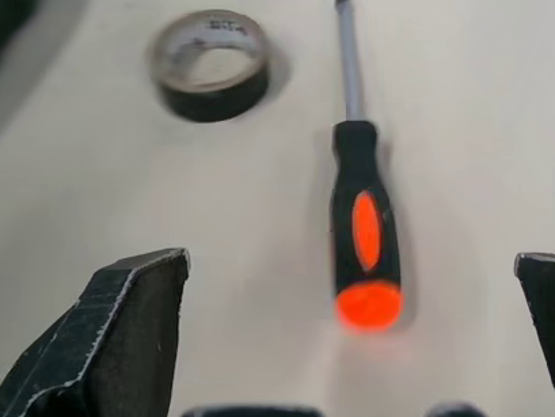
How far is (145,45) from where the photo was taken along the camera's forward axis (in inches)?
10.45

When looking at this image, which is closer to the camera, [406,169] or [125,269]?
[125,269]

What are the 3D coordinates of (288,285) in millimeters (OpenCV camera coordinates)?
(4, 28, 194)

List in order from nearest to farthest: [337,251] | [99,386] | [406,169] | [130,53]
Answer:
[99,386], [337,251], [406,169], [130,53]

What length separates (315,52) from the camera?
257 mm

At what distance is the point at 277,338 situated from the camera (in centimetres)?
18.2

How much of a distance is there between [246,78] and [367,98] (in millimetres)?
53

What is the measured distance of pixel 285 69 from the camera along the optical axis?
25.2 cm

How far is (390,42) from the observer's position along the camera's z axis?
0.26 metres

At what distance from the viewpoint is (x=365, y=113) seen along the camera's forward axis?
23.6 centimetres

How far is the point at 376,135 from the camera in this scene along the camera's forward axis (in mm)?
212

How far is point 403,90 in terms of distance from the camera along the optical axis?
0.24 metres

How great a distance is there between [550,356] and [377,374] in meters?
0.09

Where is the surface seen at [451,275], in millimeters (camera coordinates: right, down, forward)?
(63, 24, 190)

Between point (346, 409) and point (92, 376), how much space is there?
0.12 metres

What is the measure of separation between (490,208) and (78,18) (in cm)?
21.5

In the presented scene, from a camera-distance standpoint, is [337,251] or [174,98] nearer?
[337,251]

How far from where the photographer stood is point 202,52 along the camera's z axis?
0.26 m

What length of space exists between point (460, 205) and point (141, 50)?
0.16 meters

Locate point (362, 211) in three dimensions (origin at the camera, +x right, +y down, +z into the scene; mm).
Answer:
(29, 1, 181)

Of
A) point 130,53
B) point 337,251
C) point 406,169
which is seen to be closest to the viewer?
point 337,251

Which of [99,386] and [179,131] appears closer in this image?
[99,386]

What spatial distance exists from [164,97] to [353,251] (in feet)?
0.39
